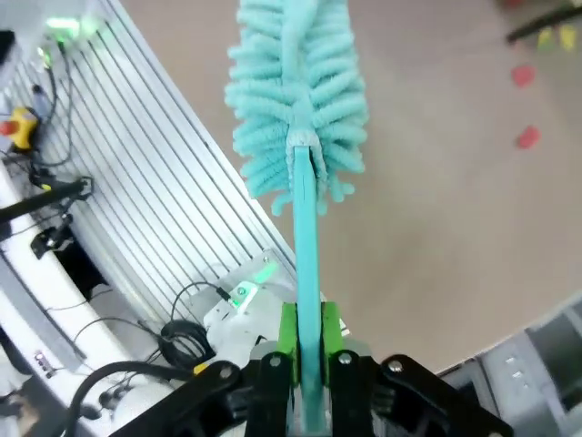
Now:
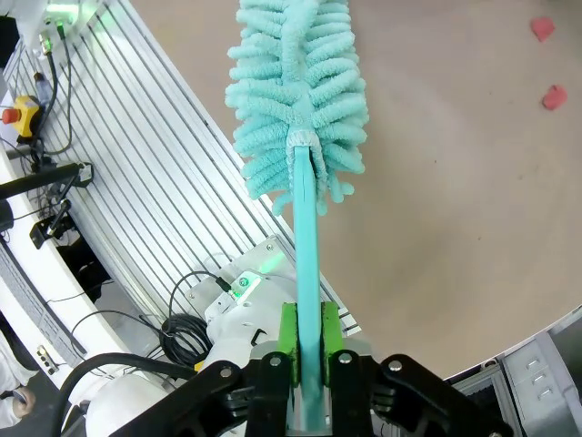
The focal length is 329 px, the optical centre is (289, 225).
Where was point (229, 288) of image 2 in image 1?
[228, 297]
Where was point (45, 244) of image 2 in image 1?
[45, 255]
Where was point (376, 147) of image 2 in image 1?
[368, 179]
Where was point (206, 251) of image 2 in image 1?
[205, 262]
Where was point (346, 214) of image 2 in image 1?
[339, 236]
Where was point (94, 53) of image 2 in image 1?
[94, 69]
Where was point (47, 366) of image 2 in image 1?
[45, 370]
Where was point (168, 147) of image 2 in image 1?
[169, 165]
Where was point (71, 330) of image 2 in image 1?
[73, 337]
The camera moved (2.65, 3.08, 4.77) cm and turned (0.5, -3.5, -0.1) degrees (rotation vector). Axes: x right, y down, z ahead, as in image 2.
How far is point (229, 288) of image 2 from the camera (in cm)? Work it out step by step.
In image 1: (228, 297)
Lens distortion: small
Without the rotation = (228, 297) rotated by (-0.5, 3.5, 0.1) degrees = (248, 299)
Disparity in x = 248 - 229 = 19 px
Pixels from centre = 248 - 289 = -41 px
Depth = (focal length * move right - pixels from centre * move ahead) / disparity = (329 * 2.65 - (-41) * 4.77) / 19 = (871.85 - (-195.57)) / 19 = 1067.42 / 19 = 56.2 cm
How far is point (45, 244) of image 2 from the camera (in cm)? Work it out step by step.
In image 1: (45, 255)
Lens distortion: too large to triangulate
Depth ~ 59.2 cm
